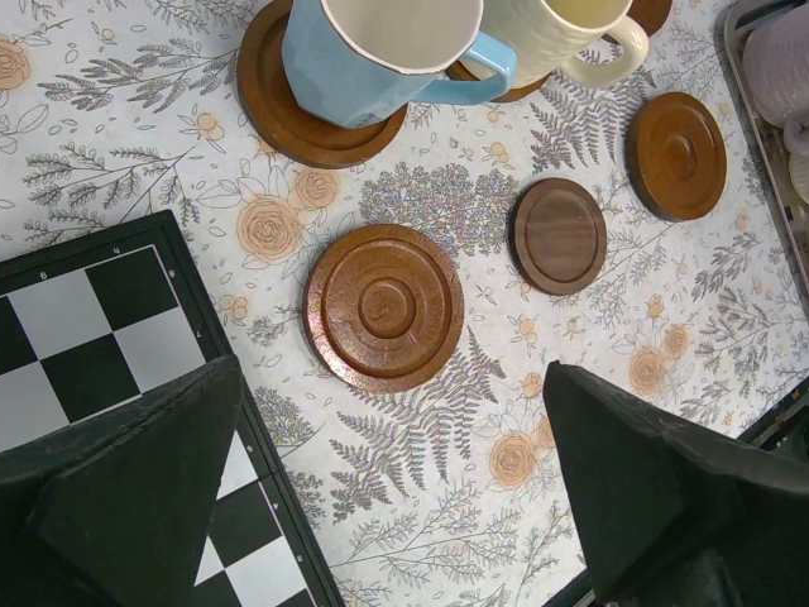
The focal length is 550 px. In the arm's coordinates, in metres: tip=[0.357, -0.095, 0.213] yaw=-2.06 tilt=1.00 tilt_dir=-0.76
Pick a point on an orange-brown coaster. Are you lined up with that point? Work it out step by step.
Orange-brown coaster: at (382, 310)
Going straight down, the gripper lands at: (273, 360)
Gap right in the picture ≈ 0.070 m
Gap up in the picture ≈ 0.033 m
Picture right, in the arm's axes = (cos(yaw), sin(yaw)) = (cos(-2.06), sin(-2.06)) = (-0.470, -0.883)
Picture up, in the arm's axes = (-sin(yaw), cos(yaw)) = (0.883, -0.470)
Move = gap right × picture right + gap up × picture up = 0.070 × (-0.470, -0.883) + 0.033 × (0.883, -0.470) = (-0.004, -0.077) m
Target = tip + move = (0.357, -0.095) + (-0.004, -0.077) = (0.353, -0.172) m
Distance to move = √((-0.004)² + (-0.077)²) = 0.077 m
Lined up (within 0.02 m)? 0.077 ≥ 0.02, so no
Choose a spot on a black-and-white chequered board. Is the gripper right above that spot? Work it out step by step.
Black-and-white chequered board: at (3, 361)
Going straight down, the gripper lands at: (273, 360)
Gap right in the picture ≈ -0.134 m
Gap up in the picture ≈ 0.001 m
Picture right, in the arm's axes = (cos(yaw), sin(yaw)) = (cos(-2.06), sin(-2.06)) = (-0.470, -0.883)
Picture up, in the arm's axes = (-sin(yaw), cos(yaw)) = (0.883, -0.470)
Move = gap right × picture right + gap up × picture up = -0.134 × (-0.470, -0.883) + 0.001 × (0.883, -0.470) = (0.064, 0.118) m
Target = tip + move = (0.357, -0.095) + (0.064, 0.118) = (0.421, 0.023) m
Distance to move = √(0.064² + 0.118²) = 0.134 m
Lined up (within 0.02 m)? 0.134 ≥ 0.02, so no
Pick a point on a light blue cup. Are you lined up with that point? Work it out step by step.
Light blue cup: at (349, 53)
Going straight down, the gripper lands at: (273, 360)
Gap right in the picture ≈ 0.011 m
Gap up in the picture ≈ 0.137 m
Picture right, in the arm's axes = (cos(yaw), sin(yaw)) = (cos(-2.06), sin(-2.06)) = (-0.470, -0.883)
Picture up, in the arm's axes = (-sin(yaw), cos(yaw)) = (0.883, -0.470)
Move = gap right × picture right + gap up × picture up = 0.011 × (-0.470, -0.883) + 0.137 × (0.883, -0.470) = (0.116, -0.074) m
Target = tip + move = (0.357, -0.095) + (0.116, -0.074) = (0.473, -0.169) m
Distance to move = √(0.116² + (-0.074)²) = 0.138 m
Lined up (within 0.02 m)? 0.138 ≥ 0.02, so no
